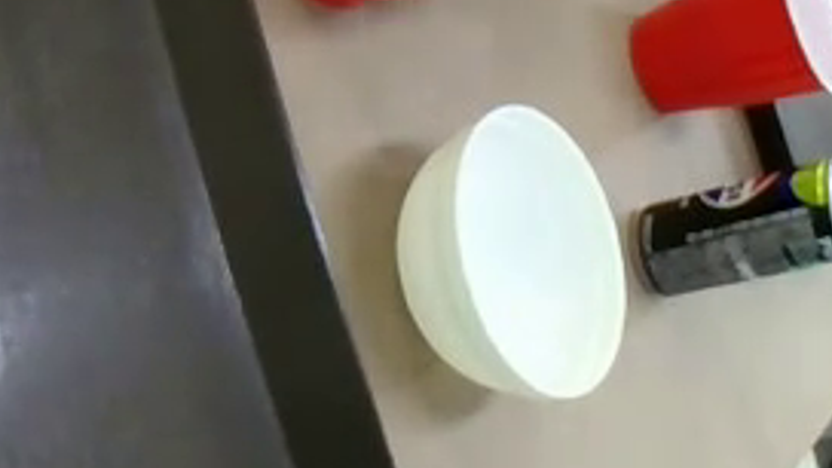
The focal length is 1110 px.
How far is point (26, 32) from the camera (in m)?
0.30
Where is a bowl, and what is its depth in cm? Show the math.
Position in the image: (512, 252)
Opposite edges: (484, 117), (535, 397)
Apparent span = sqrt((535 - 484)^2 + (397 - 117)^2) = 285 px
Physical span ≈ 10.4 cm
Depth = focal length * physical span / apparent span = 1110 * 10.4 / 285 = 40.5 cm
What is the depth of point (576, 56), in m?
0.57
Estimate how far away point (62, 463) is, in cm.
27.9
